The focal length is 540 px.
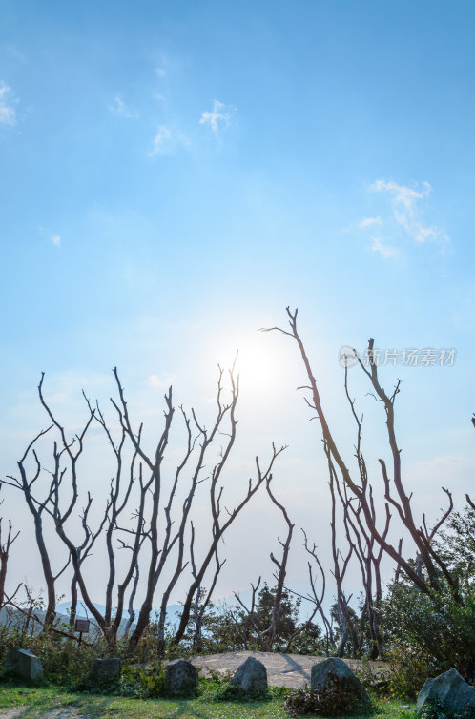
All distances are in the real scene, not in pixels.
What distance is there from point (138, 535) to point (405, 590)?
7.67 metres

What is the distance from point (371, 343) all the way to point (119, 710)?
8.30 meters

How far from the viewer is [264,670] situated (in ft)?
30.0

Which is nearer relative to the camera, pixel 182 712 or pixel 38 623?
pixel 182 712

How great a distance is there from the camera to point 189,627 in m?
15.4

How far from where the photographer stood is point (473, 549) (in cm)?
956

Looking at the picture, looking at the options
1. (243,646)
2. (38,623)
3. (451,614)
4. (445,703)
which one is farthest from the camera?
(243,646)

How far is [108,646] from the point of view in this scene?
1239cm

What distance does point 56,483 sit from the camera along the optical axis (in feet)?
49.9

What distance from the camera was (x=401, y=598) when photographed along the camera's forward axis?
967cm

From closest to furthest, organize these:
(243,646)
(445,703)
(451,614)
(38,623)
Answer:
(445,703)
(451,614)
(38,623)
(243,646)

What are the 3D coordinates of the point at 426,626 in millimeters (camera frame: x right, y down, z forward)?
(3056, 4318, 8768)

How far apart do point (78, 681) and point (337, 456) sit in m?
6.54

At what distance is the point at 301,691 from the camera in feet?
26.1

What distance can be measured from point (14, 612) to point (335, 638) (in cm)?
1057

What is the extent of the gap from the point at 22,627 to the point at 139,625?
2880mm

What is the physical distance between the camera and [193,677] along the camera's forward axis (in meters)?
9.18

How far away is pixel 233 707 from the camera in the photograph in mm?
8096

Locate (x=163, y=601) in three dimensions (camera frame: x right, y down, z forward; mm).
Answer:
(-1963, 6450, 14427)

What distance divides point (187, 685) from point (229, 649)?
6723mm

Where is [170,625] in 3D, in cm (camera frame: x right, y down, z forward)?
(-180, 715, 1457)

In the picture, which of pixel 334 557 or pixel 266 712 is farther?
pixel 334 557
